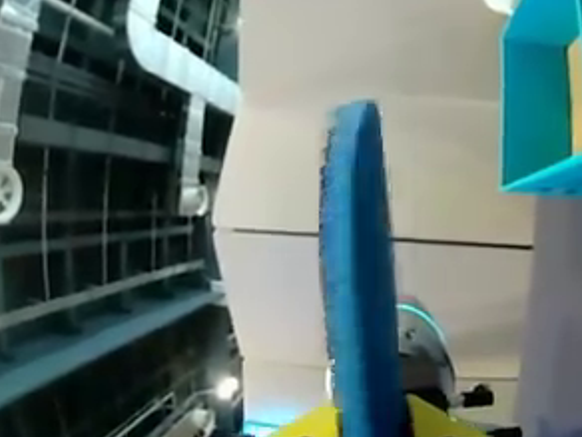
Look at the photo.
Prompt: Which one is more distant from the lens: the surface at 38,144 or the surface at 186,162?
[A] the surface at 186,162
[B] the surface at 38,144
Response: [A]

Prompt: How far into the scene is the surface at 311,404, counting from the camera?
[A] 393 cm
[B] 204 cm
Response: [B]

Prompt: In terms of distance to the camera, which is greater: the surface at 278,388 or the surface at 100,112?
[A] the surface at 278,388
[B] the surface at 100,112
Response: [B]

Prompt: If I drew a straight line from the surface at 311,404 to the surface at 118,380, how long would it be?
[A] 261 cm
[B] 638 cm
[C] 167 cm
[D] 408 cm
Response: [D]

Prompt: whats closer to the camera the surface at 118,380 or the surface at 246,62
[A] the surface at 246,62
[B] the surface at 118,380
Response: [A]

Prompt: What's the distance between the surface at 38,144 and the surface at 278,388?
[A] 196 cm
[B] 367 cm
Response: [B]

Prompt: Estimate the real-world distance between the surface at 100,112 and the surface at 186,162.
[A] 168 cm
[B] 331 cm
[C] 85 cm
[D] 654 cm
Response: [A]

